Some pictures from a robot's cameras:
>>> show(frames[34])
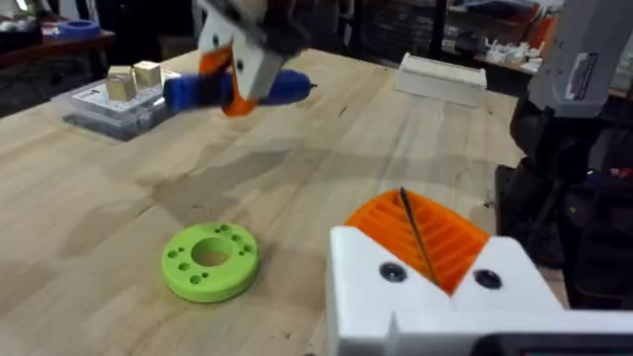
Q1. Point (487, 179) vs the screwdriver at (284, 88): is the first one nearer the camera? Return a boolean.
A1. False

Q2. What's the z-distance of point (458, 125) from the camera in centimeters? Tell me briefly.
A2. It's about 68.1 centimetres away.

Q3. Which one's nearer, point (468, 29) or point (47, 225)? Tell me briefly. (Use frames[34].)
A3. The nearer one is point (47, 225).

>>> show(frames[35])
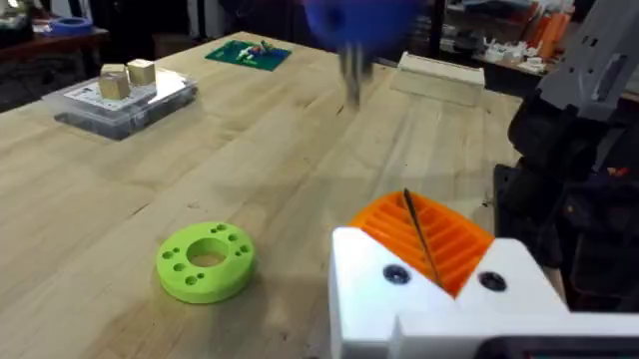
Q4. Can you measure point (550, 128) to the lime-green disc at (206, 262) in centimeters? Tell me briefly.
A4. About 38.0 centimetres, straight-line.

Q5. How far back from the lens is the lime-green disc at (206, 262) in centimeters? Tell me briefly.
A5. That's 34.3 centimetres.

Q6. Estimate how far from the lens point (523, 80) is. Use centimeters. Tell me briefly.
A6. I'd estimate 166.8 centimetres.

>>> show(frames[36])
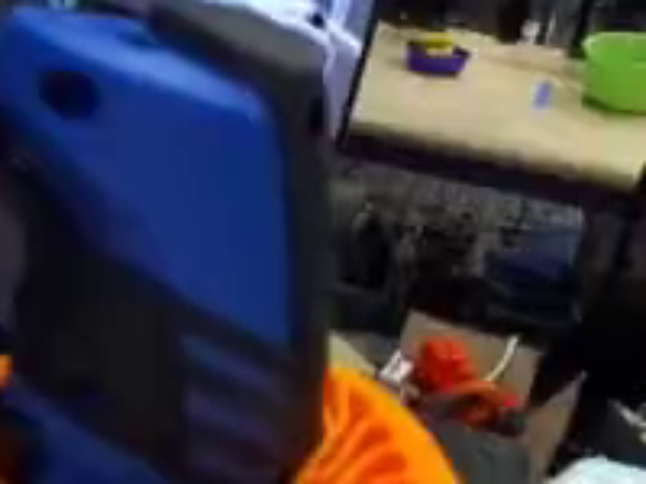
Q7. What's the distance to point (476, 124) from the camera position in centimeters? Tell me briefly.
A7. Around 232.1 centimetres.

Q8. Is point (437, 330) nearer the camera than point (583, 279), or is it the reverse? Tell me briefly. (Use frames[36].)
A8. Point (437, 330) is the nearer one.

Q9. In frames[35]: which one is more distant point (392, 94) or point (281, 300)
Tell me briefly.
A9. Probably point (392, 94).

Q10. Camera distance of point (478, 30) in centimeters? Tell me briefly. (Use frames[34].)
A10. Roughly 180.8 centimetres.

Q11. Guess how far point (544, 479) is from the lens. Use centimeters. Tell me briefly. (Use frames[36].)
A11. The camera is 108.8 centimetres from point (544, 479).

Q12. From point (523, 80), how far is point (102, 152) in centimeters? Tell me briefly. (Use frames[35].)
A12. Straight line: 176.7 centimetres.

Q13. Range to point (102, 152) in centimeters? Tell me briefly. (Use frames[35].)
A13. Maybe 47.7 centimetres.

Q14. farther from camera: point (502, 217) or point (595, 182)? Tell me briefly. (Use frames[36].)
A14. point (502, 217)

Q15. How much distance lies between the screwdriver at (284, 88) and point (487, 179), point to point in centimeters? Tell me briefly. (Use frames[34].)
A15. Estimated: 33.1 centimetres.

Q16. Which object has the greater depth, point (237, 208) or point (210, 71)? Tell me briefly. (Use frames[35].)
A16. Point (210, 71), it's more distant.

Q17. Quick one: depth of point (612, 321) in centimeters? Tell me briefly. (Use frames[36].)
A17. The depth is 249.4 centimetres.

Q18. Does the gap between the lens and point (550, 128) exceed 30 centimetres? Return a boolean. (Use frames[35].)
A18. True

